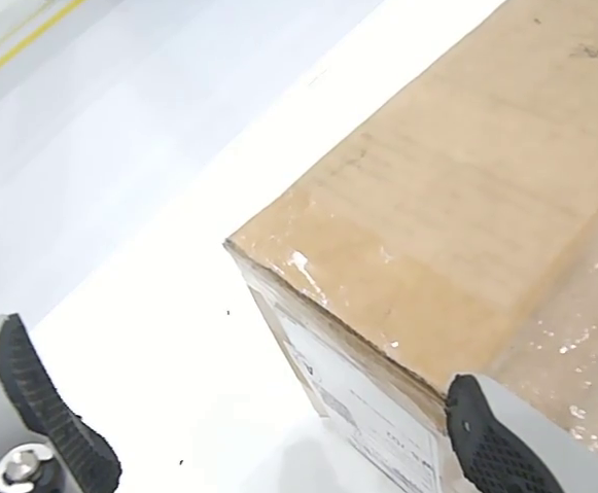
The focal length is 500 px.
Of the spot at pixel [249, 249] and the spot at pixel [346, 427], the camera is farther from the spot at pixel [346, 427].
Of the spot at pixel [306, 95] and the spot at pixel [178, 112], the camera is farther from the spot at pixel [178, 112].
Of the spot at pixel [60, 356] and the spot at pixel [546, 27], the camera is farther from the spot at pixel [60, 356].
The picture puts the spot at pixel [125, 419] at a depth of 31.7 cm.
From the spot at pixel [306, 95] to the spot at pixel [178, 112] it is 135.8 cm.
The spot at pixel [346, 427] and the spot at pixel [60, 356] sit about 25.6 cm from each other.
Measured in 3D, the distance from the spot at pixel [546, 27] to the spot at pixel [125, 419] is 31.3 cm.
